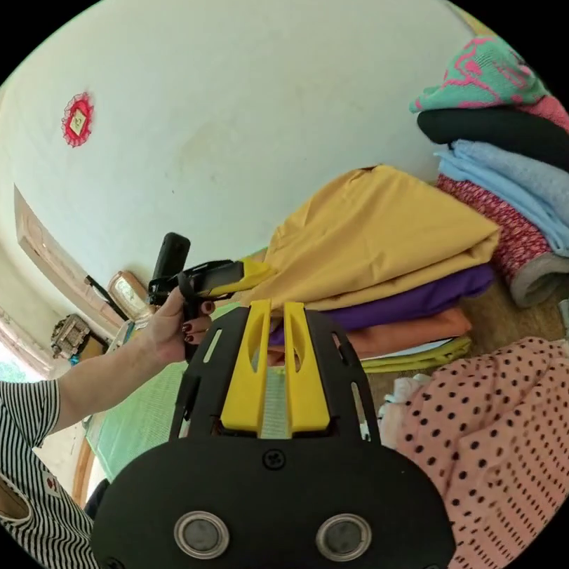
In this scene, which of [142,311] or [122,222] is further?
[142,311]

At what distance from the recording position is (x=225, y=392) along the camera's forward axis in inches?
2.47

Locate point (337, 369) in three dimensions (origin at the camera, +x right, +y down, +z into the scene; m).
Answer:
(0.022, 0.034, 0.074)

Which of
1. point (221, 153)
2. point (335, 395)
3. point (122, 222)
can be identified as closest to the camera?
point (335, 395)

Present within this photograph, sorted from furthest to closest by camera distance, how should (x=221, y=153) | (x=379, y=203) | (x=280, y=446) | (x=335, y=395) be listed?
(x=221, y=153), (x=379, y=203), (x=335, y=395), (x=280, y=446)

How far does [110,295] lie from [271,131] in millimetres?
1453

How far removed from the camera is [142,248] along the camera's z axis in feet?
2.739

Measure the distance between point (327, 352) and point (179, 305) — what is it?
181 mm

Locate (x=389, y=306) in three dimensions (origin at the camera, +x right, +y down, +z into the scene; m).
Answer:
(0.109, 0.020, 0.189)

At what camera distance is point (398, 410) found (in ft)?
0.464

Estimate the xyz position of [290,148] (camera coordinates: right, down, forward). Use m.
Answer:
(0.019, -0.391, 0.498)

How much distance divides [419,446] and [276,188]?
26.15 inches

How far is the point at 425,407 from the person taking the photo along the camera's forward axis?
12.2 cm

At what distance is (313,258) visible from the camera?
25.2cm

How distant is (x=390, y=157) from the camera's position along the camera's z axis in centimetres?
46.8

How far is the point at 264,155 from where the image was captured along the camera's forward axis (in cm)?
51.8

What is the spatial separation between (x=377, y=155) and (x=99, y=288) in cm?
189.0

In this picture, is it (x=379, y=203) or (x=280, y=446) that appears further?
(x=379, y=203)

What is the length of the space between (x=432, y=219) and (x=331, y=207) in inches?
8.35

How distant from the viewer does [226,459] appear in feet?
0.124

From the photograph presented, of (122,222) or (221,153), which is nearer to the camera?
(221,153)

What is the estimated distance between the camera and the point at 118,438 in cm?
52.4

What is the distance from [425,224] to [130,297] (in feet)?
4.830
